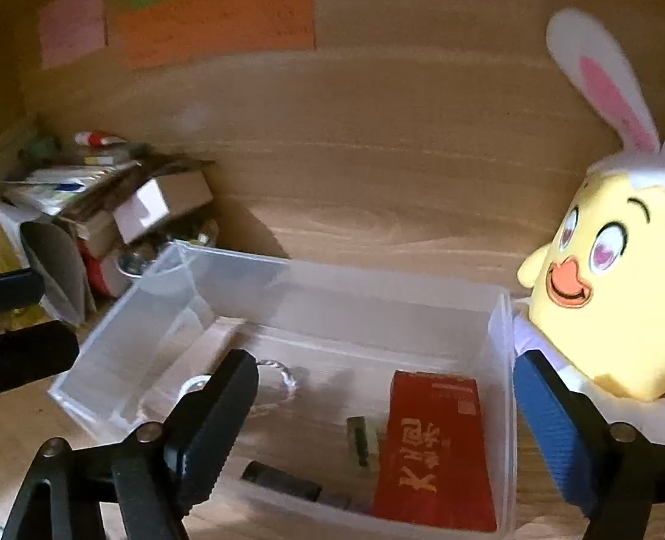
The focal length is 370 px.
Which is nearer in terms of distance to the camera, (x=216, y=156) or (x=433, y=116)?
(x=433, y=116)

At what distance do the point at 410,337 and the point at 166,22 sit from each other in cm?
34.9

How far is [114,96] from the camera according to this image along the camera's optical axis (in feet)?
1.073

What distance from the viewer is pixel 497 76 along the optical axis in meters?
0.220

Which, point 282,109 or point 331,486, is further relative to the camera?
point 282,109

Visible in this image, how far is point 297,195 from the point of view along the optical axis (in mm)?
335

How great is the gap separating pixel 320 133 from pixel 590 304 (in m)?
0.235

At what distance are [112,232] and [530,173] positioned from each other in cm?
38.2

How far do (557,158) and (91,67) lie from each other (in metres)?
0.476

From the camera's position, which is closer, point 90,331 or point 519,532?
point 519,532

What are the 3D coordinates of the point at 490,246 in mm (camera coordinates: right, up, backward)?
(136, 20, -304)

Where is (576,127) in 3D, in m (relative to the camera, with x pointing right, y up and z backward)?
(0.176, 0.105, -0.218)

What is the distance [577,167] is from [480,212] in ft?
0.296

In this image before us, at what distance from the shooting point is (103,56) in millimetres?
300

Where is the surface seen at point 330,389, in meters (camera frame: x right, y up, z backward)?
(-0.003, -0.088, -0.265)

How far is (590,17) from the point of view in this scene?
154 millimetres

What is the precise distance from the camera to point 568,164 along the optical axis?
9.35 inches

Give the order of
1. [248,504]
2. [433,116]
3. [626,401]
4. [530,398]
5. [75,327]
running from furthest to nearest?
[75,327] > [433,116] > [248,504] > [626,401] > [530,398]

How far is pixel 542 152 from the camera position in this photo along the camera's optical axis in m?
0.240

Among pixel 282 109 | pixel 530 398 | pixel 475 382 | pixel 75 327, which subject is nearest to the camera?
pixel 530 398

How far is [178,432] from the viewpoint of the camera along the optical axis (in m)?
0.076

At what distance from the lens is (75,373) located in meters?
0.192

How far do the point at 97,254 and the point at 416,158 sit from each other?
313mm
